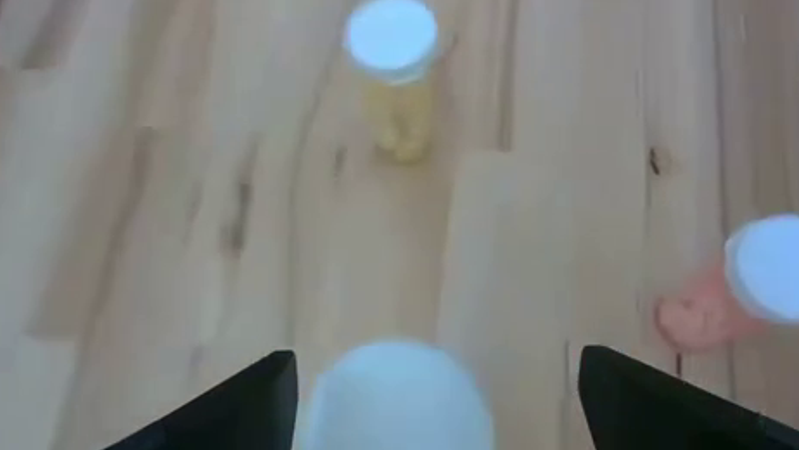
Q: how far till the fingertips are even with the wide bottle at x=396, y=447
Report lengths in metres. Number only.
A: 0.01
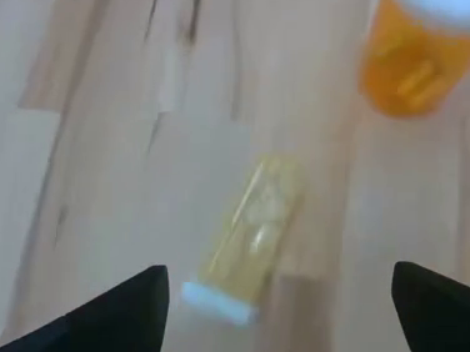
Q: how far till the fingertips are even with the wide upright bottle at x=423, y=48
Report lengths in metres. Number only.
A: 0.04
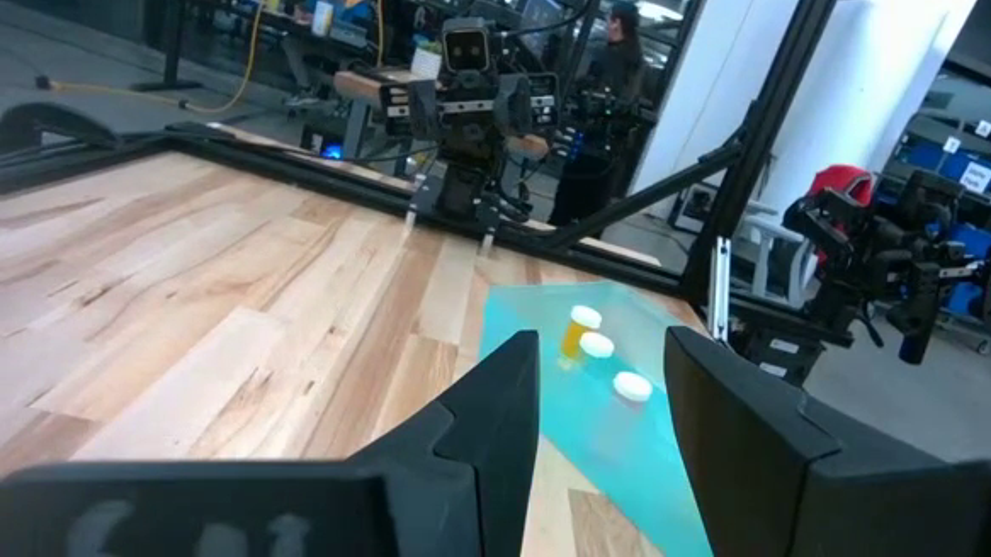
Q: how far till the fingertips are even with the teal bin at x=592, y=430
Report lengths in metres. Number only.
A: 0.22
